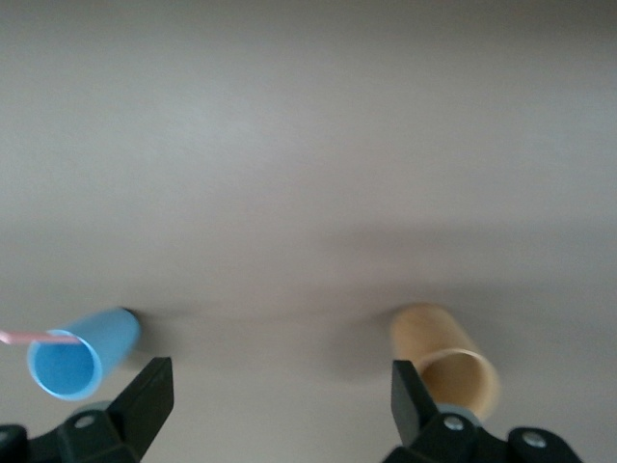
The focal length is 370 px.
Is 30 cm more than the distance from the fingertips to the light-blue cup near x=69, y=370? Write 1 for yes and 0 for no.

0

